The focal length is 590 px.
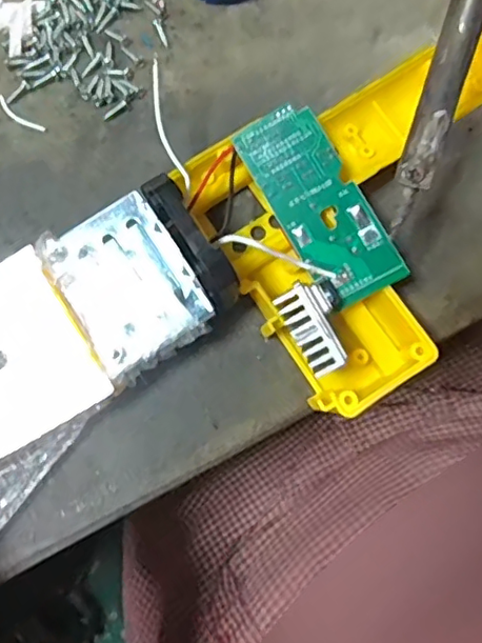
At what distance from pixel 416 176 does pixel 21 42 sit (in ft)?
0.629

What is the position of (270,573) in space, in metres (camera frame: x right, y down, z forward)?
(0.014, 0.141, 0.379)

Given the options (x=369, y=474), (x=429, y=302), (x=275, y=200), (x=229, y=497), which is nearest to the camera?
(x=275, y=200)

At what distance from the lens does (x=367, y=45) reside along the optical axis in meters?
0.282

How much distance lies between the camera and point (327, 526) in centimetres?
37.9

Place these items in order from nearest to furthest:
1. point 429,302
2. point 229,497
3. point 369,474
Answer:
point 429,302 → point 369,474 → point 229,497

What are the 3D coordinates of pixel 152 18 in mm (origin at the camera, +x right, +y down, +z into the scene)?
(-44, -151, 271)

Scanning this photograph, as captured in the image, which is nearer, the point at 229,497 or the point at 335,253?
the point at 335,253

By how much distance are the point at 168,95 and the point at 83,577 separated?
90.9 cm

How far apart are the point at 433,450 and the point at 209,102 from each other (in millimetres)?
254

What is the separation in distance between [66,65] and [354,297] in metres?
0.170

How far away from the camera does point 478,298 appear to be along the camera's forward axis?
27.1cm

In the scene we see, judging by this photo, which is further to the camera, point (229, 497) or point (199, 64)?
point (229, 497)

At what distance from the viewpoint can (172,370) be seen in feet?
0.829

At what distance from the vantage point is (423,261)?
0.889ft

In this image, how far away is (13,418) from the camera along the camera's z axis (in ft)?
0.735

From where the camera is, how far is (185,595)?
1.369ft

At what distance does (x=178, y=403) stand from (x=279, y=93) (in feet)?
0.492

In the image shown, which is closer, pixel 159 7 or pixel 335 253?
pixel 335 253

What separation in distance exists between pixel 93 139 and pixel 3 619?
88.9 centimetres

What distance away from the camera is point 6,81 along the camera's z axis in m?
0.259

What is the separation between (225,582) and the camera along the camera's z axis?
39.1cm

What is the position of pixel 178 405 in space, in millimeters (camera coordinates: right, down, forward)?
(-27, 32, 251)
